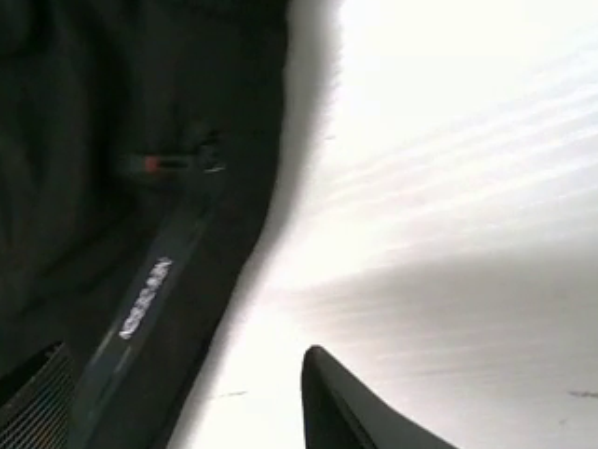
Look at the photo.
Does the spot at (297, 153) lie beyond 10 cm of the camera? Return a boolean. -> true
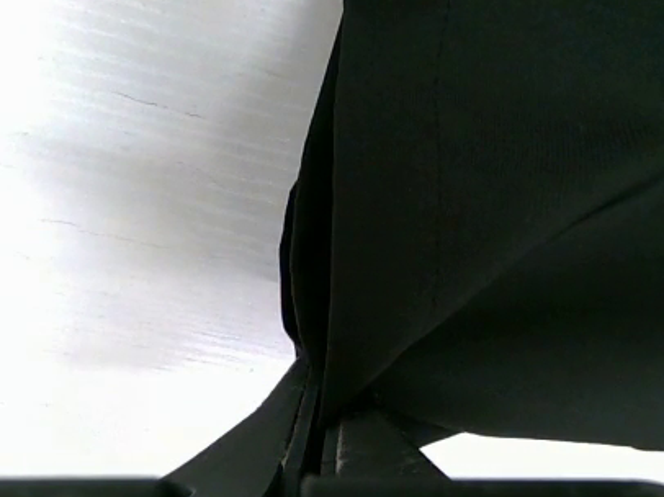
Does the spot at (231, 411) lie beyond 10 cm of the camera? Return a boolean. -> true
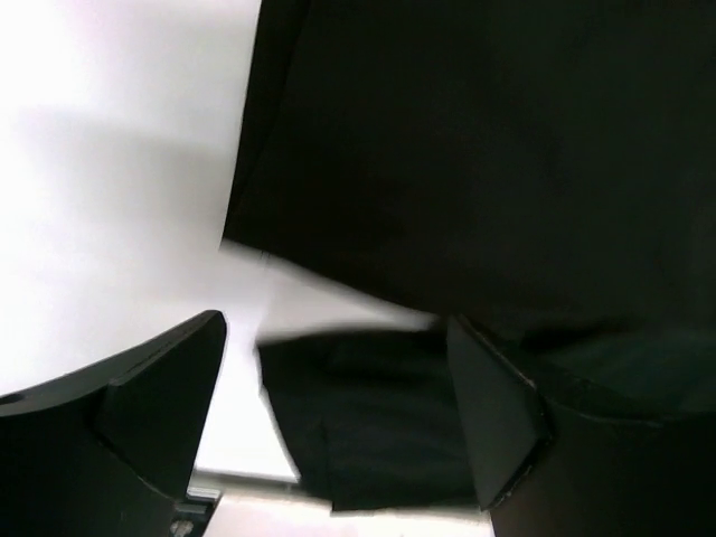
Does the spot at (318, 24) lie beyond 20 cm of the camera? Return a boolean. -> false
